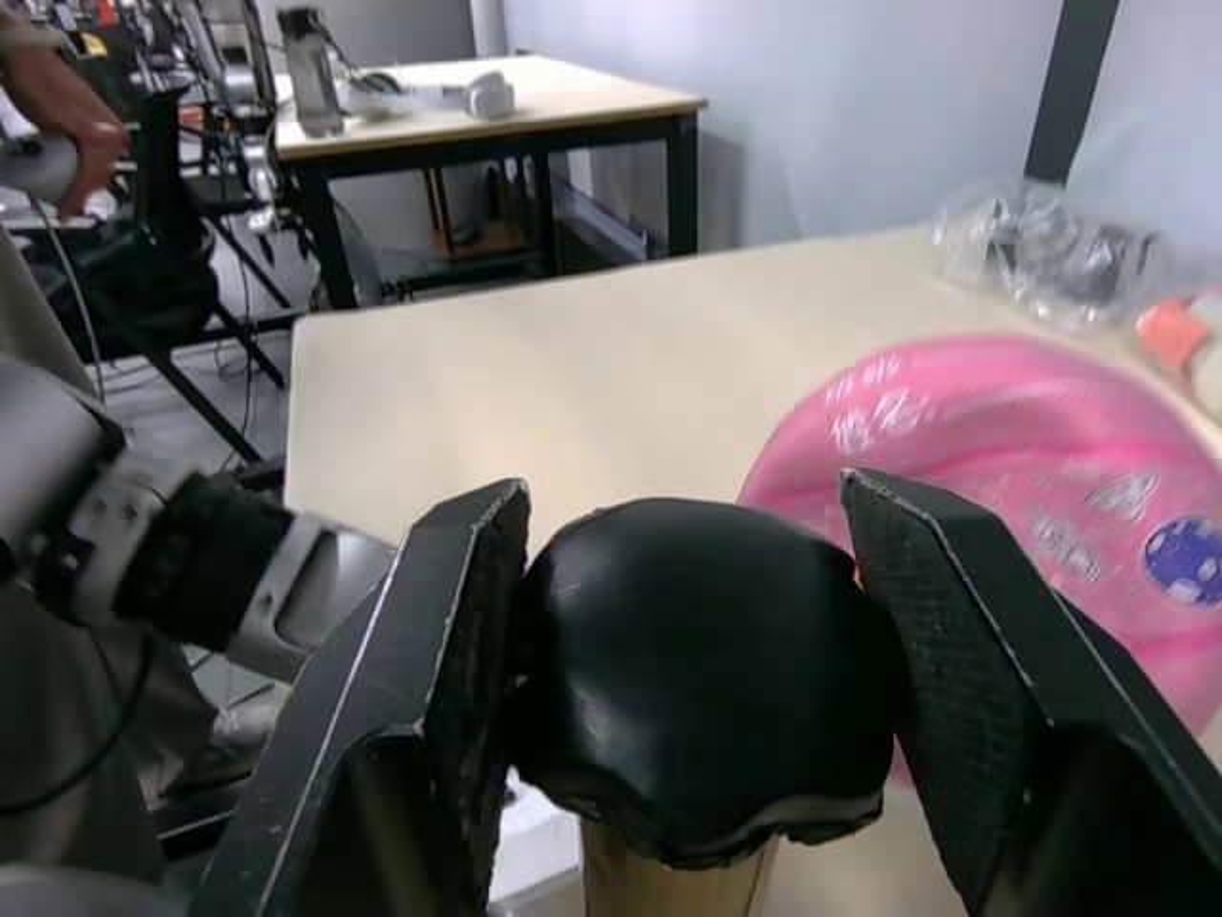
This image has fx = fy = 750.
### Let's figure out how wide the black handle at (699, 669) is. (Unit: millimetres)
The real-world width of the black handle at (699, 669) is close to 41 millimetres.

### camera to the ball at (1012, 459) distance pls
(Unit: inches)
The ball at (1012, 459) appears at a camera distance of 9.1 inches.

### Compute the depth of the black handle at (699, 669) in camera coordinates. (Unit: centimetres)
Looking through the camera, the black handle at (699, 669) is about 7.3 centimetres away.

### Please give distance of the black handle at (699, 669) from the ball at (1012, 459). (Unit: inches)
As the crow flies, the black handle at (699, 669) to the ball at (1012, 459) is 7.8 inches.

